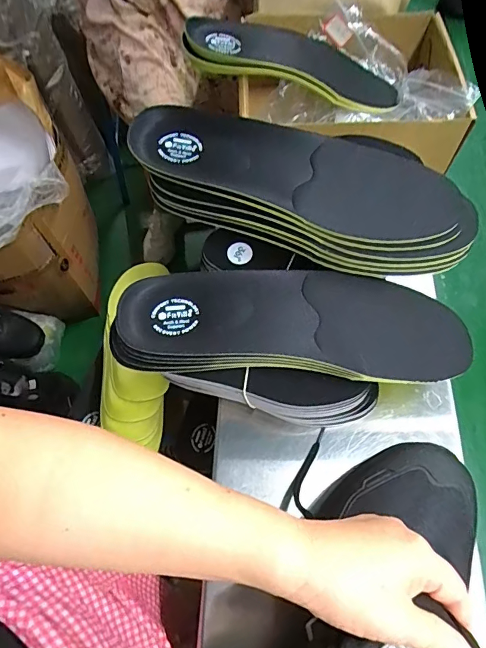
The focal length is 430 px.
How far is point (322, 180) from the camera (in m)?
0.383
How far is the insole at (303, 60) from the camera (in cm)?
51.6
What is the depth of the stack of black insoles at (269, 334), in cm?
38.7
